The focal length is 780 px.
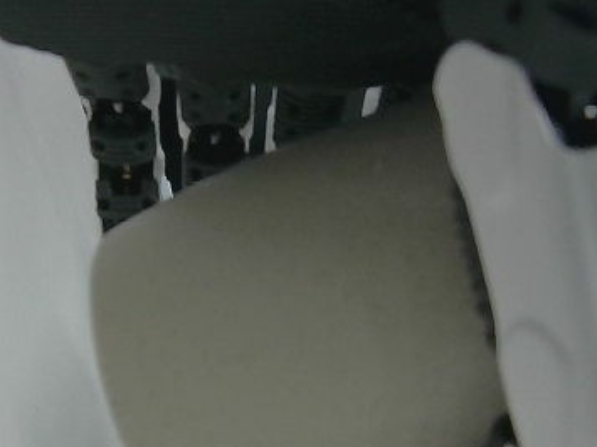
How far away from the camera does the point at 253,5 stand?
0.087 m

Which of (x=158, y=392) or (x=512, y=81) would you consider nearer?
(x=512, y=81)

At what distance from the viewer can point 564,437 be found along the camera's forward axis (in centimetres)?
8.3

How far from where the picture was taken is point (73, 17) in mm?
88

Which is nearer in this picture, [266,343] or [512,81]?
[512,81]

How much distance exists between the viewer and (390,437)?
107 millimetres

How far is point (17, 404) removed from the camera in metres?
0.464

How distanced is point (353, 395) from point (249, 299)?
0.063 feet

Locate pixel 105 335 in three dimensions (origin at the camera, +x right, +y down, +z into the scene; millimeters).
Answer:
(-29, 17, 116)

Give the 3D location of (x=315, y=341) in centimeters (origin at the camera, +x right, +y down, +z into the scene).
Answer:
(0.2, 1.6, 10.5)

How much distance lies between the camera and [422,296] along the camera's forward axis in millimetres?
103

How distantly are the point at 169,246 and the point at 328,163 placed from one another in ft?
0.086

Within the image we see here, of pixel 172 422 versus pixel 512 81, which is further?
pixel 172 422

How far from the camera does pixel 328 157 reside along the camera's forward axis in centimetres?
11.3

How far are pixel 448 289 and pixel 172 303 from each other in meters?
0.038

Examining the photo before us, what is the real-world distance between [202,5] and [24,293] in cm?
44.4

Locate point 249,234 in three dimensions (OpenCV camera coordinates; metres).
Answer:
(-0.007, 0.002, 0.110)

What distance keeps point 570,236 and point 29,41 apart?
0.064 meters

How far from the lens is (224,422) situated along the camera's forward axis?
0.363 feet

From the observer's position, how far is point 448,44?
9.5 cm
